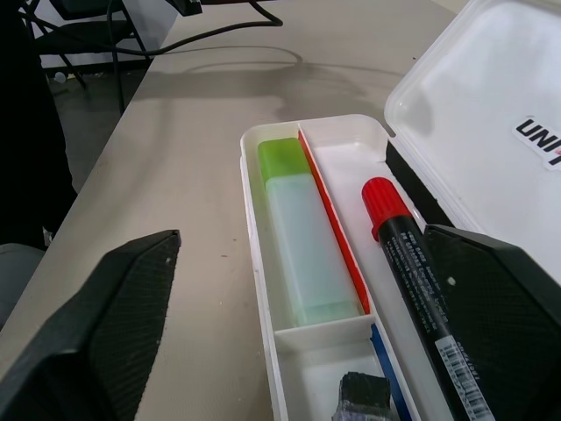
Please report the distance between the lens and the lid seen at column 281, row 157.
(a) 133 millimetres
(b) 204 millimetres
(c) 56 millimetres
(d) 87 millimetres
b
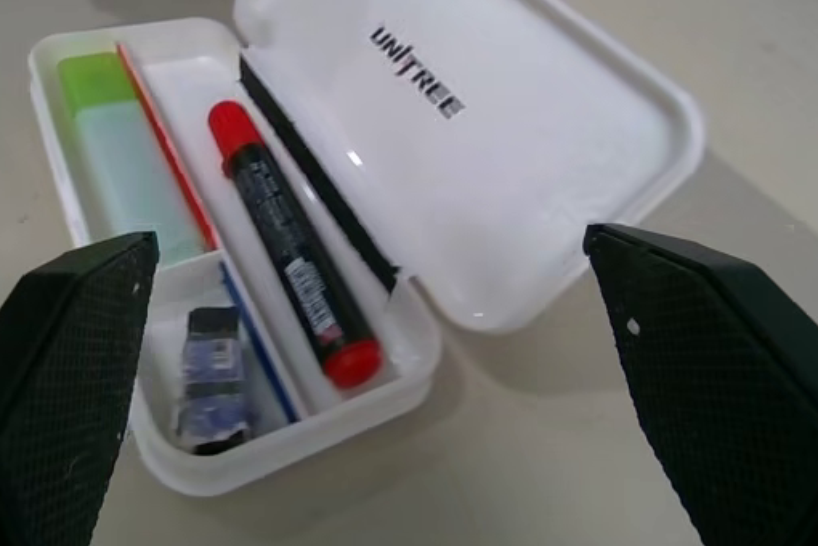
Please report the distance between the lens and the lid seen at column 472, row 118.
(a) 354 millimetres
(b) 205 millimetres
b
